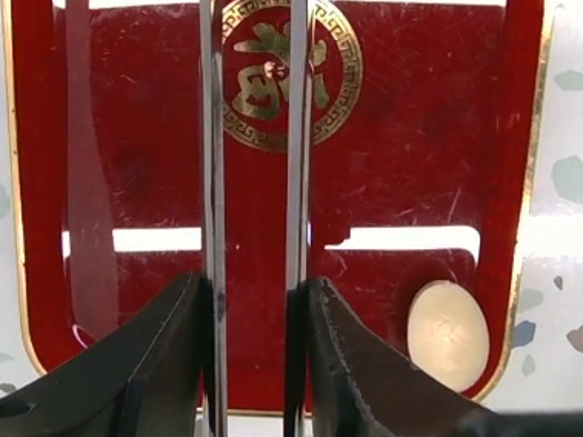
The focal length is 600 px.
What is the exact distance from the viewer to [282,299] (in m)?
0.222

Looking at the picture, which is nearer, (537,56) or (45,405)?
(45,405)

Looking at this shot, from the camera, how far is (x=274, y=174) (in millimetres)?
210

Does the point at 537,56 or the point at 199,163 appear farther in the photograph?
the point at 199,163

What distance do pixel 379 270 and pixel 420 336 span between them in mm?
28

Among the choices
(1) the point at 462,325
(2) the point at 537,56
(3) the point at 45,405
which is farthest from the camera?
(1) the point at 462,325

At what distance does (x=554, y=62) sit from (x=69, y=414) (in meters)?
0.191

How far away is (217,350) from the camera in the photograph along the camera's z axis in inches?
5.70

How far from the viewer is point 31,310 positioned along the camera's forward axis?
0.206m

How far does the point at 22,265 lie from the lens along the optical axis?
20.0cm

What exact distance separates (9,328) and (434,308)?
158mm

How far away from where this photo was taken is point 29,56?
0.619 feet

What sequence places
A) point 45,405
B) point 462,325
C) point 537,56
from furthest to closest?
point 462,325 > point 537,56 > point 45,405

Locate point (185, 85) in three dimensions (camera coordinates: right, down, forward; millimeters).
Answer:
(-36, -45, 202)

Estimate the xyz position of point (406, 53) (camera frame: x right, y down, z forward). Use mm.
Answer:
(39, -56, 199)

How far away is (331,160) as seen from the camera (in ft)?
0.685

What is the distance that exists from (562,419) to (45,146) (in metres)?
0.198

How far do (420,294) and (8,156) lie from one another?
0.153 meters

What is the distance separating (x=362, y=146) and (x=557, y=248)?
0.268 ft

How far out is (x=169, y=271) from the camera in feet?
0.723

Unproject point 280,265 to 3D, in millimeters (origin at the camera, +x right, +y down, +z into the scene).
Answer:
(-4, 17, 219)

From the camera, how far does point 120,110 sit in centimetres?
20.5

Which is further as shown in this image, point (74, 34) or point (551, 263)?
point (551, 263)
